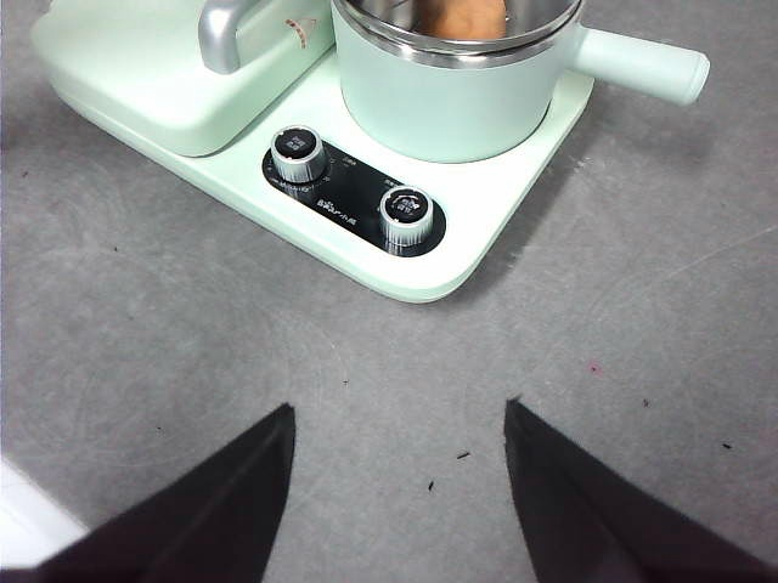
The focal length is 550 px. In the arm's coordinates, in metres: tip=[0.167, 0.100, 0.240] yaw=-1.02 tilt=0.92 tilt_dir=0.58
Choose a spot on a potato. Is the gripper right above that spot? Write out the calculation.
Potato: pixel (456, 18)
Where the gripper would land: (410, 546)
Gap right in the image ≈ 0.030 m
Gap up in the image ≈ 0.272 m
Image right, in the arm's axes = (cos(yaw), sin(yaw)) = (cos(-1.02), sin(-1.02)) = (0.523, -0.852)
Image up, in the arm's axes = (-sin(yaw), cos(yaw)) = (0.852, 0.523)
Move = gap right × image right + gap up × image up = 0.030 × (0.523, -0.852) + 0.272 × (0.852, 0.523) = (0.247, 0.117) m
Goal = tip + move = (0.167, 0.100) + (0.247, 0.117) = (0.414, 0.217) m
Distance to move = √(0.247² + 0.117²) = 0.273 m
Lined up (within 0.02 m)? 0.273 ≥ 0.02, so no
